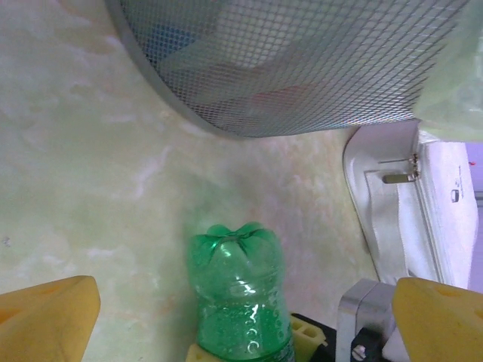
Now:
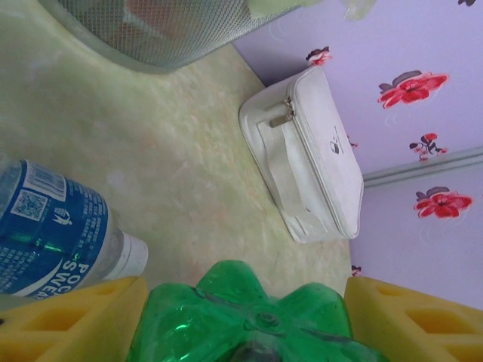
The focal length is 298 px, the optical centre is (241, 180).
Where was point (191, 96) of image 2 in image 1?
[296, 149]
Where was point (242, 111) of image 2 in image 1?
[348, 153]
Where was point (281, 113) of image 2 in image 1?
[400, 170]
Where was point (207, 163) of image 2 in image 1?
[306, 228]
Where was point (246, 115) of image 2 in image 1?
[353, 159]
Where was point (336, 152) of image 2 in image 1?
[456, 201]
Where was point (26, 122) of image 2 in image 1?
[134, 248]
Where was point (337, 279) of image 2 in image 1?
hidden
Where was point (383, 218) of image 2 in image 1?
out of view
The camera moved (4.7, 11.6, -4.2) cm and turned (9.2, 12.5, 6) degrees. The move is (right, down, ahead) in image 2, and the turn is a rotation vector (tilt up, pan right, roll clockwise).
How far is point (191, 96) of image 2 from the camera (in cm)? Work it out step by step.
Same point in image 1: (296, 149)
Lens distortion: small
Corrected for the turn = (296, 149) rotated by (-9.2, -12.5, -6) degrees = (229, 195)
Shift in y = 195 - 96 = 99 px
Pixels from centre = 195 - 180 = 15 px
Depth = (focal length · move down - pixels from centre · move ahead) / shift = (298 · 11.6 - 15 · (-4.2)) / 99 = (3456.8 - (-63)) / 99 = 3519.8 / 99 = 35.6 cm
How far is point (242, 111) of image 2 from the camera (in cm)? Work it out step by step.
Same point in image 1: (348, 153)
Lens distortion: small
Corrected for the turn = (348, 153) rotated by (-9.2, -12.5, -6) degrees = (278, 194)
Shift in y = 194 - 111 = 83 px
Pixels from centre = 194 - 180 = 14 px
Depth = (focal length · move down - pixels from centre · move ahead) / shift = (298 · 11.6 - 14 · (-4.2)) / 83 = (3456.8 - (-58.8)) / 83 = 3515.6 / 83 = 42.4 cm
